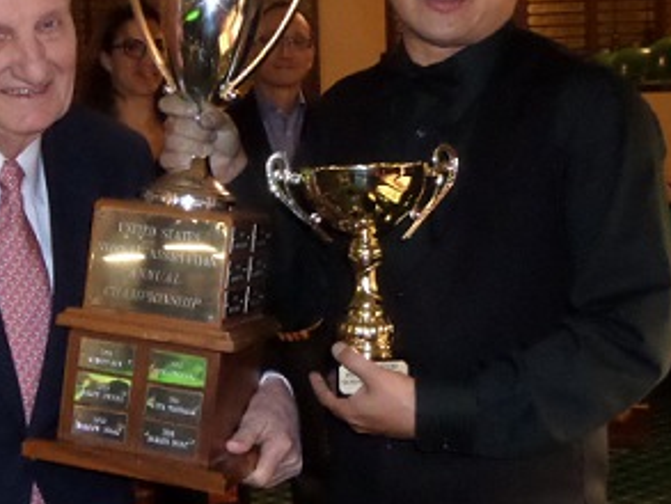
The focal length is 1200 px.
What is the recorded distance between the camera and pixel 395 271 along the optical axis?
1716 millimetres

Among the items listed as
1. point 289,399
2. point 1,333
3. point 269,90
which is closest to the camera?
point 1,333

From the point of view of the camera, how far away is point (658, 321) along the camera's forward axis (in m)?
1.60

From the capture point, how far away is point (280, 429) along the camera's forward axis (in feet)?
5.55

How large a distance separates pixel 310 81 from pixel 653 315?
7569 mm

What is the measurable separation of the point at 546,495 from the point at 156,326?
1.91ft

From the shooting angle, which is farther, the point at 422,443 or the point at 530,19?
the point at 530,19

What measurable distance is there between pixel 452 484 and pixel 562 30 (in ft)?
25.8

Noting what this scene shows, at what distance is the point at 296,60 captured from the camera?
4.35 meters

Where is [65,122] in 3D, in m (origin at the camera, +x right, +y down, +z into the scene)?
(-0.39, -0.19, 1.71)

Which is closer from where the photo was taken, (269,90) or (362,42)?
(269,90)

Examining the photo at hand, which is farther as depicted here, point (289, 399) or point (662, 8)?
point (662, 8)

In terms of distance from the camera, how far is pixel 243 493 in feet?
11.8

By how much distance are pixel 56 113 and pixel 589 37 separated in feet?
26.6

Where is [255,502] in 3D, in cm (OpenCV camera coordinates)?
(-31, 96, 463)

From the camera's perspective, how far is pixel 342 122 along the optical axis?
186cm

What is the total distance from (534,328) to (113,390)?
576 mm

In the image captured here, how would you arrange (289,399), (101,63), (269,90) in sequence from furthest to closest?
(269,90) → (101,63) → (289,399)

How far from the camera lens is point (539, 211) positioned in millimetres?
1639

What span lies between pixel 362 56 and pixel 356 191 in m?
7.78

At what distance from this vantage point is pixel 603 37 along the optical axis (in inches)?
361

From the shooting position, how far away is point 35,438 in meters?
1.49

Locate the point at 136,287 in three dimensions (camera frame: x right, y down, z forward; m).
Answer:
(-0.25, 0.05, 1.51)
